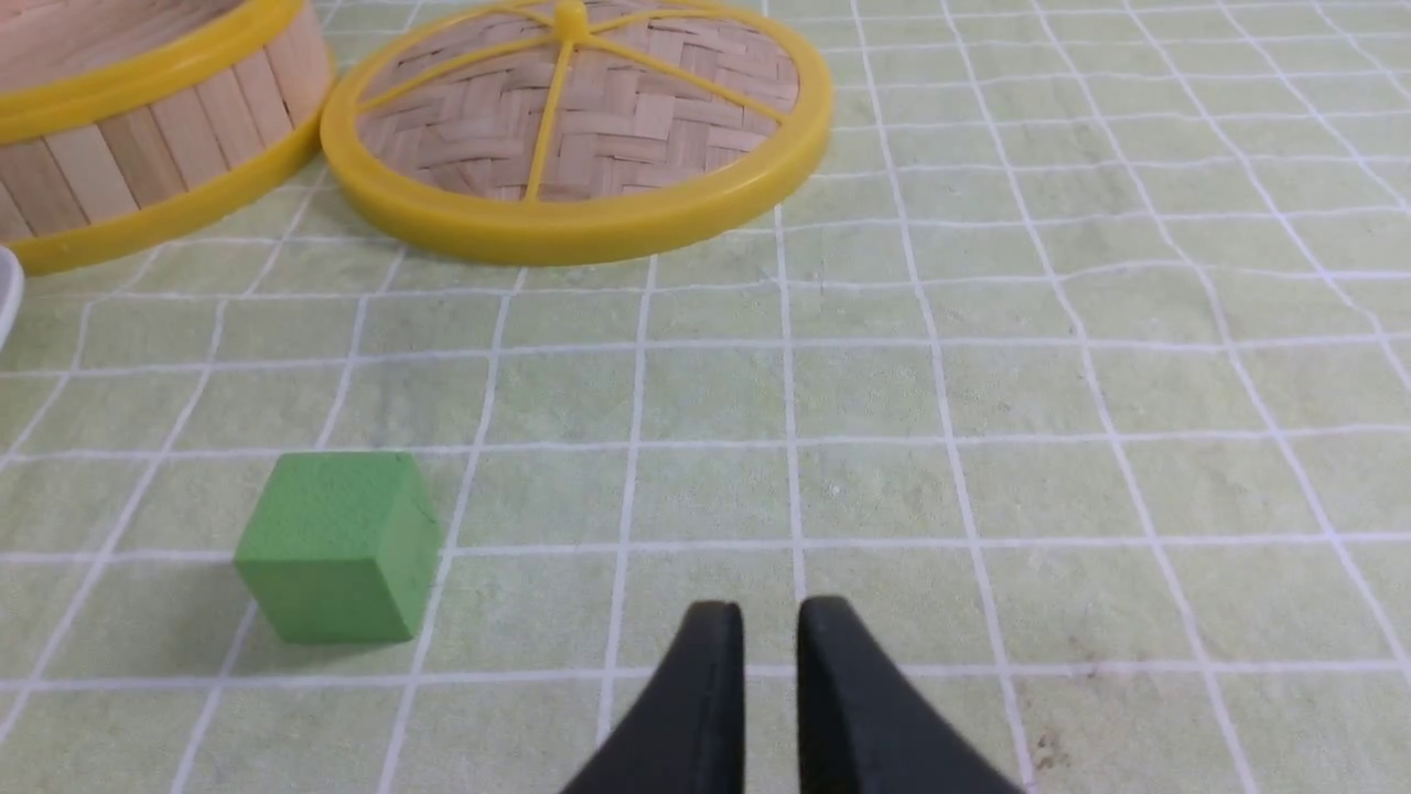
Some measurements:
(1) need width of the green cube
No need to be exact.
Solution: Approx. 0.05 metres.
